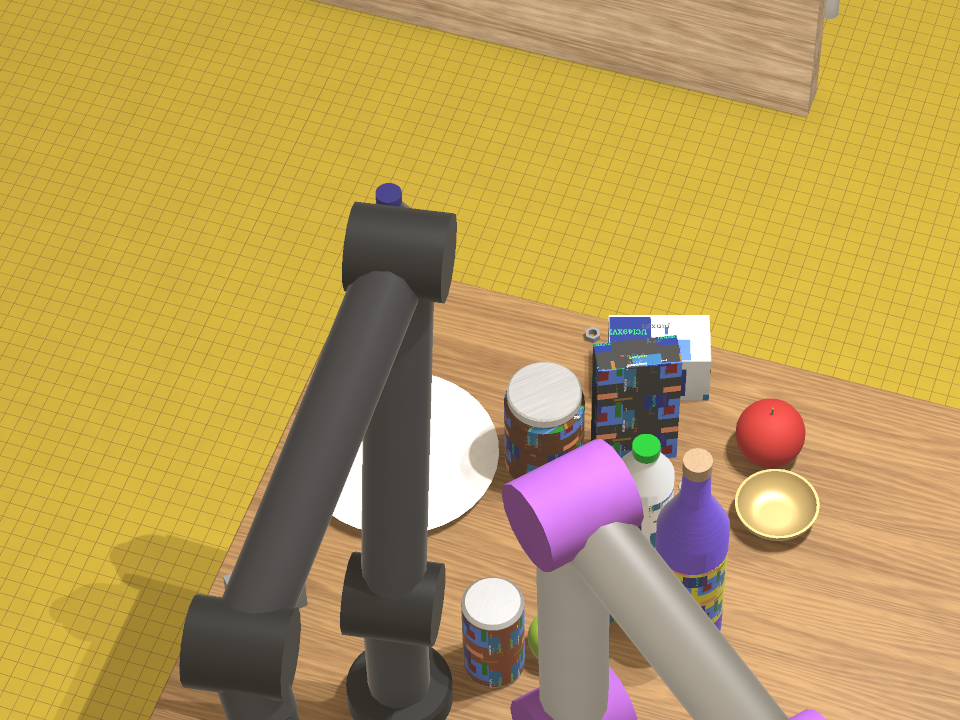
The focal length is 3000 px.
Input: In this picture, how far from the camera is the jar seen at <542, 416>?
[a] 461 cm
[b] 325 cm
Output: b
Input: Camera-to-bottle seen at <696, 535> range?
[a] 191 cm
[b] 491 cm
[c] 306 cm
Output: c
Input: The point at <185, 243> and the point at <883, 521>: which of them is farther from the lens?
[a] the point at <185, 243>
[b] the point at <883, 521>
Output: a
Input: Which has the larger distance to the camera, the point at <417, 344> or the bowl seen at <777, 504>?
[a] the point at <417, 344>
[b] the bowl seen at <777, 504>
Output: b
